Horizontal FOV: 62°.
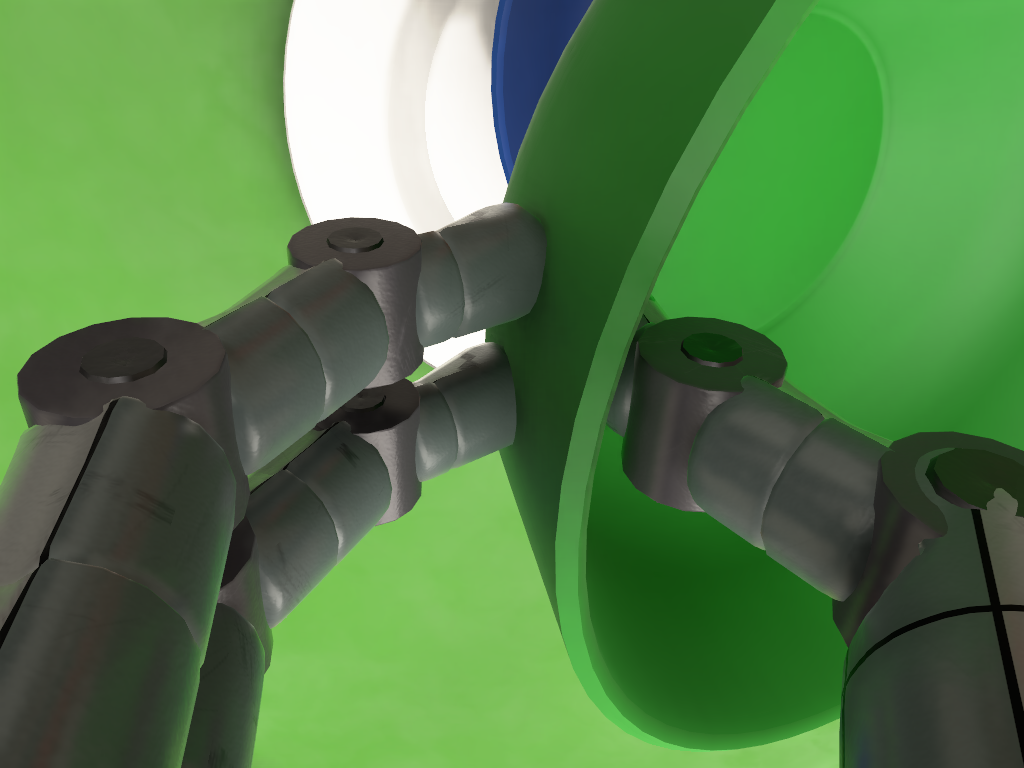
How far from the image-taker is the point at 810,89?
0.631 feet

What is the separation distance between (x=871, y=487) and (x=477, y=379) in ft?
0.184

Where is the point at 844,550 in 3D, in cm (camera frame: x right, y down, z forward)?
(3.4, 1.7, 8.6)

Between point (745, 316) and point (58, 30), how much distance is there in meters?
0.273

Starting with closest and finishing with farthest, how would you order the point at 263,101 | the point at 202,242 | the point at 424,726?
the point at 263,101, the point at 202,242, the point at 424,726

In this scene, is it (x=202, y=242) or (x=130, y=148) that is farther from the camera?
(x=202, y=242)

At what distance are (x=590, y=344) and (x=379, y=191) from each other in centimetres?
25.6

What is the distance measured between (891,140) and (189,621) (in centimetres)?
20.8

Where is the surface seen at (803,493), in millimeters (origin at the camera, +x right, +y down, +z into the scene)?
(31, 11, 89)

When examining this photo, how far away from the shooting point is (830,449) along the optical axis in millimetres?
89

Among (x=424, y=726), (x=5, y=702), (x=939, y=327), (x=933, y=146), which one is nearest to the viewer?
(x=5, y=702)

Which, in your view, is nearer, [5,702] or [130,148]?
[5,702]

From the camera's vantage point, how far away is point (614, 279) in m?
0.093

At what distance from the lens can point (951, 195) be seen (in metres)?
0.222

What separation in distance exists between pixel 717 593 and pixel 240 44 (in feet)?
0.853

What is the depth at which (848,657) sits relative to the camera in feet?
0.251

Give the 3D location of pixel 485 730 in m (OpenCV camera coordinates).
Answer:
(-0.017, 0.224, 0.549)

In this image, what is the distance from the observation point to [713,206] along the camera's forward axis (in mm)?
196

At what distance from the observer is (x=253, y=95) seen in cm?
32.9

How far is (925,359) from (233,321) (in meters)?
0.211

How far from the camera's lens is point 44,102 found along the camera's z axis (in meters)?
0.329

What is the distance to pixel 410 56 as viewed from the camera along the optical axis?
1.021 ft
